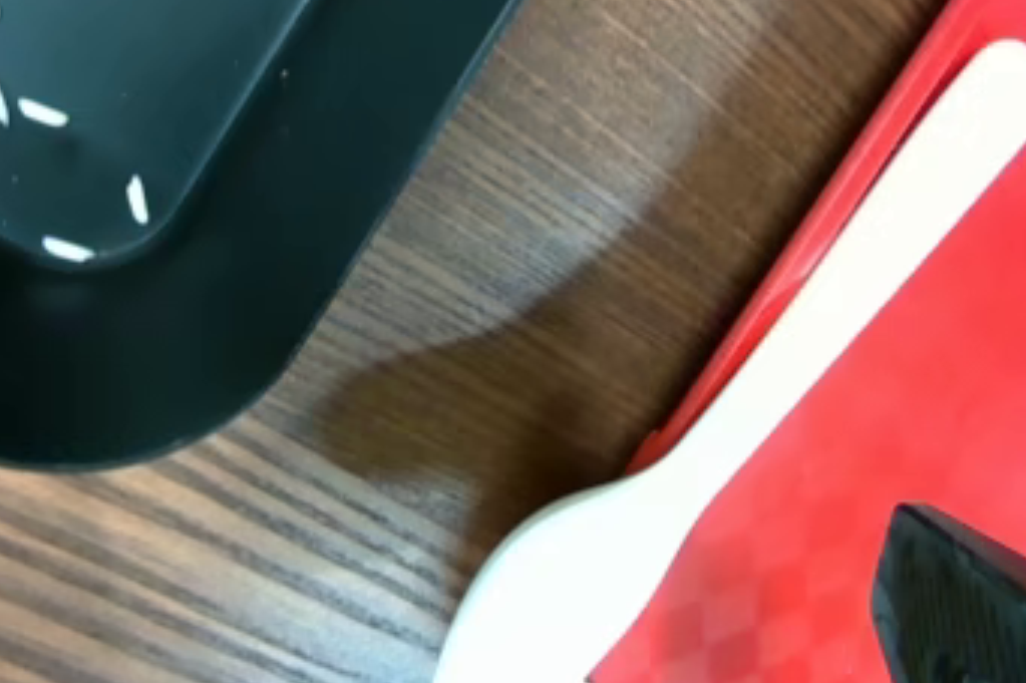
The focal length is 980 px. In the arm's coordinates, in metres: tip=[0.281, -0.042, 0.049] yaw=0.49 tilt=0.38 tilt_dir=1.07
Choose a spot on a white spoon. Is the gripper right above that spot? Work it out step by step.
White spoon: pixel (561, 594)
Going straight down, the gripper lands at: (279, 329)
Gap right in the picture ≈ 0.045 m
Gap up in the picture ≈ -0.049 m
Picture right, in the arm's axes = (cos(yaw), sin(yaw)) = (cos(0.49), sin(0.49)) = (0.882, 0.471)
Picture up, in the arm's axes = (-sin(yaw), cos(yaw)) = (-0.471, 0.882)
Move = gap right · picture right + gap up · picture up = 0.045 · (0.882, 0.471) + (-0.049) · (-0.471, 0.882) = (0.063, -0.022) m
New position = tip + move = (0.281, -0.042) + (0.063, -0.022) = (0.344, -0.064) m
Length of the move = √(0.063² + (-0.022)²) = 0.067 m
Lined up (within 0.02 m)? 0.067 ≥ 0.02, so no
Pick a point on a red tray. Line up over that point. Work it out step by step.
Red tray: pixel (1006, 410)
Going straight down, the gripper lands at: (279, 329)
Gap right in the picture ≈ 0.157 m
Gap up in the picture ≈ -0.036 m
Picture right, in the arm's axes = (cos(yaw), sin(yaw)) = (cos(0.49), sin(0.49)) = (0.882, 0.471)
Picture up, in the arm's axes = (-sin(yaw), cos(yaw)) = (-0.471, 0.882)
Move = gap right · picture right + gap up · picture up = 0.157 · (0.882, 0.471) + (-0.036) · (-0.471, 0.882) = (0.155, 0.042) m
New position = tip + move = (0.281, -0.042) + (0.155, 0.042) = (0.436, 0.000) m
Length of the move = √(0.155² + 0.042²) = 0.161 m
Lined up before the move (within 0.02 m)? 0.161 ≥ 0.02, so no
